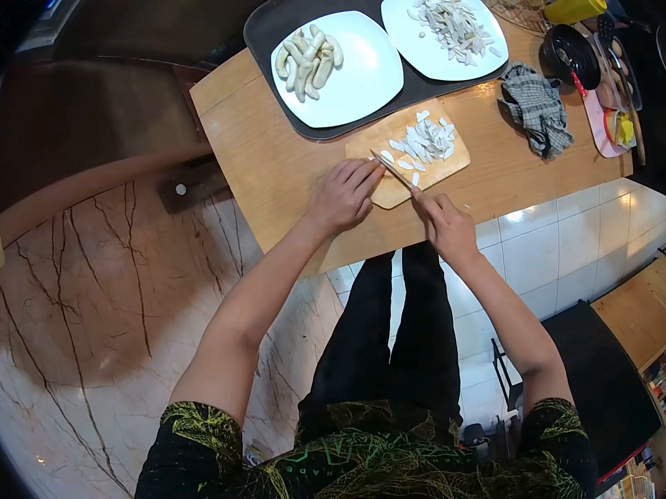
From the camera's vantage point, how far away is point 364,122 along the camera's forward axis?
413 mm

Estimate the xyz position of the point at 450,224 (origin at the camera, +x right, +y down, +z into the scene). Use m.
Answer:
(0.191, -0.043, 0.385)

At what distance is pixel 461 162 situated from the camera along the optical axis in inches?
16.25

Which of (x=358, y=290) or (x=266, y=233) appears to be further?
(x=358, y=290)

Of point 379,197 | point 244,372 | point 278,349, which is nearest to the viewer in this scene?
point 244,372

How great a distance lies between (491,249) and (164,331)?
1.350 meters

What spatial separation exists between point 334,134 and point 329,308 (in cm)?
90.4

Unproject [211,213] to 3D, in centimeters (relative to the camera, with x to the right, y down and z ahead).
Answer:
(-34.6, -10.3, 66.5)

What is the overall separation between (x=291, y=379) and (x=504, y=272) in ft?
3.729

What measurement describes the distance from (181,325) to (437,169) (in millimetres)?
601

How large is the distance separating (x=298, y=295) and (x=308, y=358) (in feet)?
0.826

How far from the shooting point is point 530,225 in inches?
38.70

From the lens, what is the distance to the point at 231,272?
664mm

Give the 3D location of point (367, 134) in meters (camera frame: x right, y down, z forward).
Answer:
(0.060, -0.208, 0.425)

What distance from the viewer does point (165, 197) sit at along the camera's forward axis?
500 mm

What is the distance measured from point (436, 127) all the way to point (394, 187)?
0.451 ft

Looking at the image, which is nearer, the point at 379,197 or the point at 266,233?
the point at 379,197

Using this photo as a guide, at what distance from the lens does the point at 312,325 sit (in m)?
0.994

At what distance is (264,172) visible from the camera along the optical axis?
50.1 centimetres

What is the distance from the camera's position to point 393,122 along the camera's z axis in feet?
1.329

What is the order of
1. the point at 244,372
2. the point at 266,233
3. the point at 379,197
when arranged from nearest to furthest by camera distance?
the point at 244,372, the point at 379,197, the point at 266,233

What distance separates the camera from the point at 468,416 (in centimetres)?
160.7

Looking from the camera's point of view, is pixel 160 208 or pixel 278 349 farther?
pixel 278 349
